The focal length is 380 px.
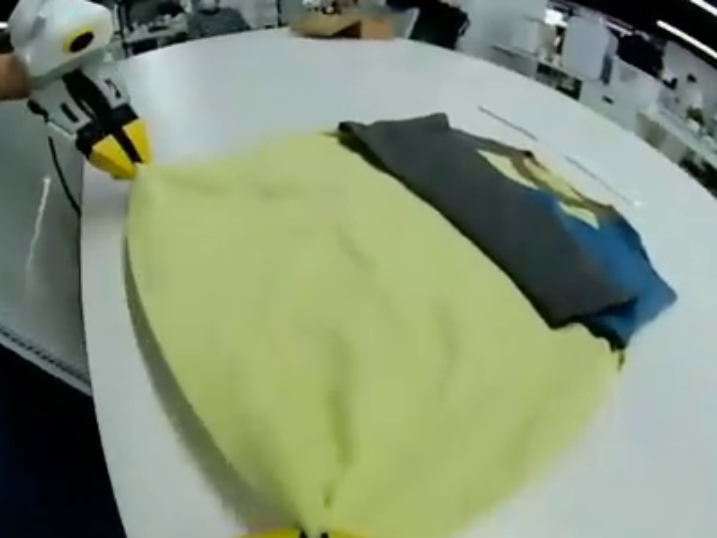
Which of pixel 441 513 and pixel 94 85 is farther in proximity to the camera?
pixel 94 85

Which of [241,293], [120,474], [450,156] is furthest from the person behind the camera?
[450,156]

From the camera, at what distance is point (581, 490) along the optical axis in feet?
0.44

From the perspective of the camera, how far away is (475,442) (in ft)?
0.49

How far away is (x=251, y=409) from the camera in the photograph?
0.472 ft

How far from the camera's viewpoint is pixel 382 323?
0.19 metres

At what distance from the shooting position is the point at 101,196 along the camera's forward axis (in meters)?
0.30

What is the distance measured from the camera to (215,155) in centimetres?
35.3

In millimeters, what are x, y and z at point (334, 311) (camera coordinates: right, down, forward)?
(-13, 22, 198)

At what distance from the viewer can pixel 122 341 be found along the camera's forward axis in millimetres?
179

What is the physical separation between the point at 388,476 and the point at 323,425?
34 mm

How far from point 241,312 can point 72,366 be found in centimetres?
10.5

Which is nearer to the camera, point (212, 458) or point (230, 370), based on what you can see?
point (212, 458)

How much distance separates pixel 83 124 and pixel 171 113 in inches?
10.59

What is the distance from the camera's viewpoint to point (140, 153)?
271mm

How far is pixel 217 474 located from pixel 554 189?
0.38 metres

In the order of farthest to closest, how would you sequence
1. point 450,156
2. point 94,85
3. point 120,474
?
point 450,156 > point 94,85 > point 120,474

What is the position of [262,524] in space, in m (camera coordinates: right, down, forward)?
(-0.035, 0.097, 0.118)

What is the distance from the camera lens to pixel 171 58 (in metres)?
0.99

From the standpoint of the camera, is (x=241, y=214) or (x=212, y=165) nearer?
(x=241, y=214)

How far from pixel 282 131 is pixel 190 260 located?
0.24m

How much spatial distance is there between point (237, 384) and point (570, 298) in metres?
0.21

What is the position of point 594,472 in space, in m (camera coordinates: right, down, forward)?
(0.122, 0.090, 0.142)
